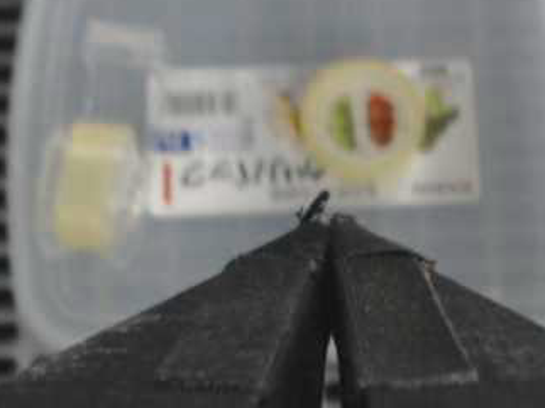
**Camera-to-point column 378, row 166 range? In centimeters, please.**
36.7 cm

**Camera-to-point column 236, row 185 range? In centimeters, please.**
37.1 cm

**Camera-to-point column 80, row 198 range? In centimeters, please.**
34.1 cm

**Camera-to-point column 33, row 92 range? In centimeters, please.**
38.0 cm

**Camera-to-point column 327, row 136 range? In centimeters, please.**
37.2 cm

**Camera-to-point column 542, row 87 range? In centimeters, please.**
37.3 cm

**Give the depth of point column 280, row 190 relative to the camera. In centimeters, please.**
36.9 cm

